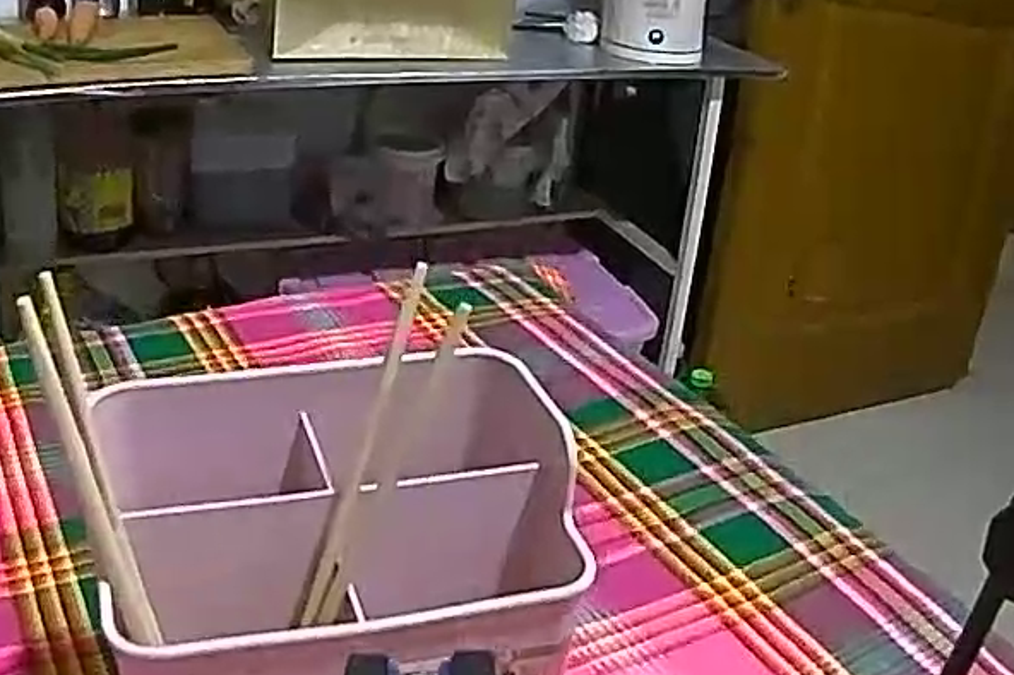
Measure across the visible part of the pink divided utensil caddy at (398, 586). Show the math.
Physical size: about 15.0 cm
Edges: (105, 637), (590, 554)
Size in the image = sqrt((590 - 105)^2 + (637 - 554)^2) = 492 px
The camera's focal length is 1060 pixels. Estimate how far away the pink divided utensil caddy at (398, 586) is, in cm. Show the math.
Distance from the camera = focal length * physical size / size in the image = 1060 * 15.0 / 492 = 32.3 cm
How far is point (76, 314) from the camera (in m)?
1.60
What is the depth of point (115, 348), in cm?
63.7
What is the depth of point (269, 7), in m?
1.22
